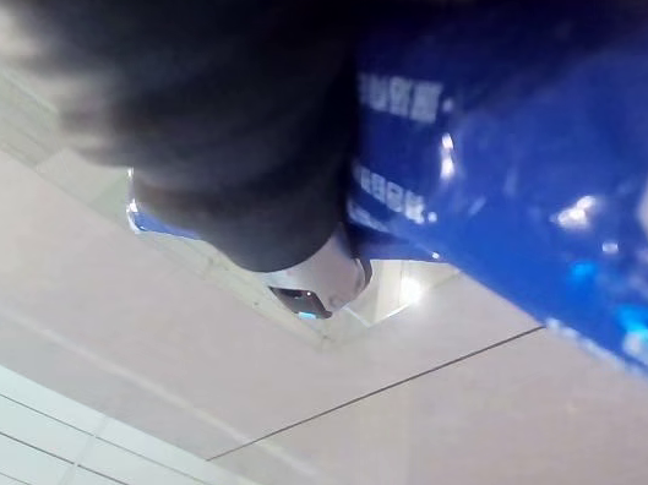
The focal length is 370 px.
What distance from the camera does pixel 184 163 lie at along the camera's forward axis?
0.07m

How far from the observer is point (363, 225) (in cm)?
9.1

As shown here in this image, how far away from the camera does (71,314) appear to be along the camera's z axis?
25.86 inches

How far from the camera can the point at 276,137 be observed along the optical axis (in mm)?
64

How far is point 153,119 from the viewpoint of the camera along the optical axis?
5.7 centimetres

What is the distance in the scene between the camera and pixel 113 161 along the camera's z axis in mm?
66

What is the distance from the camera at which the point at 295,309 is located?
109 millimetres

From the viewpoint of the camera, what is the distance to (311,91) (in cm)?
6.3

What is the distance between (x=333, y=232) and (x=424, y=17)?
47 millimetres

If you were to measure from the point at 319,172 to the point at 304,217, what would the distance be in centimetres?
1.0

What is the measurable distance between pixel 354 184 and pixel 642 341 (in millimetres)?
56

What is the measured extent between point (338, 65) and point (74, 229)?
582 mm

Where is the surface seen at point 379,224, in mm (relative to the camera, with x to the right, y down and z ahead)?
(12, -4, 81)

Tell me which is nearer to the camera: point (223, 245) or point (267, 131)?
point (267, 131)

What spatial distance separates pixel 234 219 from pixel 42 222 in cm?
58.9

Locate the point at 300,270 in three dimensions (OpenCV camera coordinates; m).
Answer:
(-0.006, 0.007, 0.092)

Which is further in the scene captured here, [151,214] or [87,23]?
[151,214]

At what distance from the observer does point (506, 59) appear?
48mm

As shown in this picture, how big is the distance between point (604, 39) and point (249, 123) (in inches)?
1.87

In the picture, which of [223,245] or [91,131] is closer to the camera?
[91,131]

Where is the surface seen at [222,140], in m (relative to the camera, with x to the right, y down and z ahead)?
(-0.016, -0.016, 0.061)
